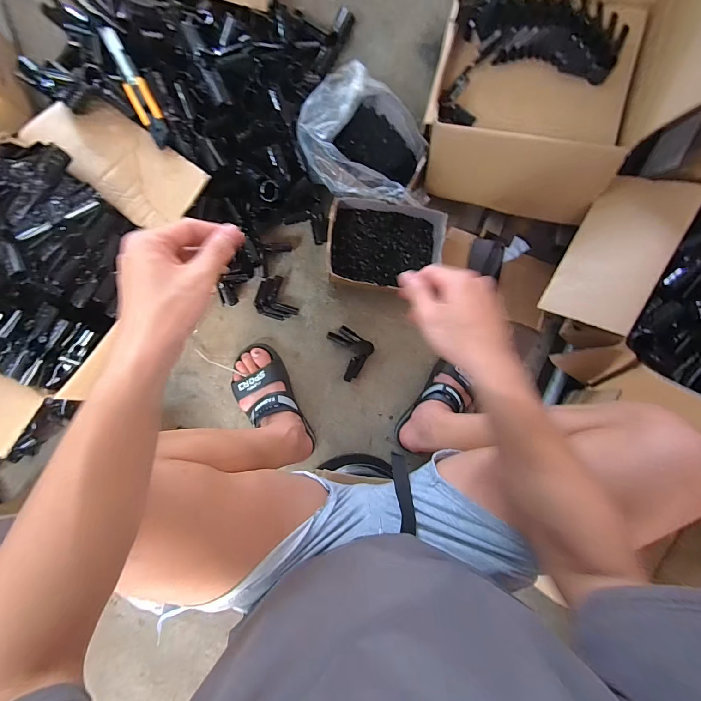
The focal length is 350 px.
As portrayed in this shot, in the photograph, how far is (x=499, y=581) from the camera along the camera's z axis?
0.43m

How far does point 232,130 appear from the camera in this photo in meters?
0.61

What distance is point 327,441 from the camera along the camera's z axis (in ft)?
2.48

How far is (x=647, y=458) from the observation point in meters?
0.38

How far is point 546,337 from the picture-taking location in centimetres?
76.7

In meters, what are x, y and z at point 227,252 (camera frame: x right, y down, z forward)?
(-0.110, -0.088, 0.316)

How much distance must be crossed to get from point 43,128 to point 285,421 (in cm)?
60.6

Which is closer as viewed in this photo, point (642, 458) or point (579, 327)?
point (642, 458)

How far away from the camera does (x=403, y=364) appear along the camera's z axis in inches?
29.27

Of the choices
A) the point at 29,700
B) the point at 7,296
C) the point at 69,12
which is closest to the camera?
the point at 29,700

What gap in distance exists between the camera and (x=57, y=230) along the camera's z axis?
52.7 centimetres

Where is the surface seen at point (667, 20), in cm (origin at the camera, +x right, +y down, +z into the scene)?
(50.7, -52.8, 56.3)

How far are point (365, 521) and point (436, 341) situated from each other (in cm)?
29.3

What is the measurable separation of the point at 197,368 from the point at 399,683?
0.63m

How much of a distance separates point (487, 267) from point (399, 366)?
0.28m

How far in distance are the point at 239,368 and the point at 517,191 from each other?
63.1cm

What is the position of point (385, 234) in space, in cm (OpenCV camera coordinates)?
(6.8, -22.4, 68.0)

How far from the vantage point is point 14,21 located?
25.99 inches

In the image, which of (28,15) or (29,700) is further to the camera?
(28,15)

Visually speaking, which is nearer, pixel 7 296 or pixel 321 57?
pixel 7 296

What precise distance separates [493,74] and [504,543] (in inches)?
30.34

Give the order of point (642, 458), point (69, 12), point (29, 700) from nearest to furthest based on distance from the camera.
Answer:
point (29, 700) → point (642, 458) → point (69, 12)

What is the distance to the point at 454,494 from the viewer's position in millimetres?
494
